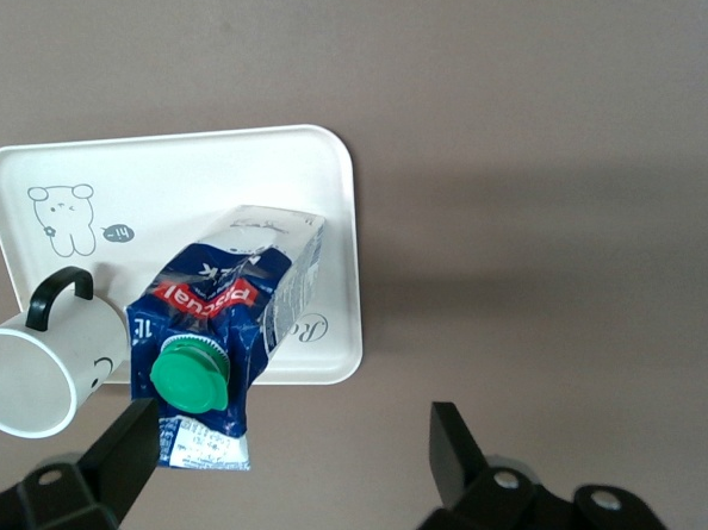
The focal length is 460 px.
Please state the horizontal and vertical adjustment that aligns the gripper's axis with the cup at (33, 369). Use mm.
237 mm to the left, 71 mm down
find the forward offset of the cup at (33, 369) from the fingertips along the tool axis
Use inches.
8.6 in
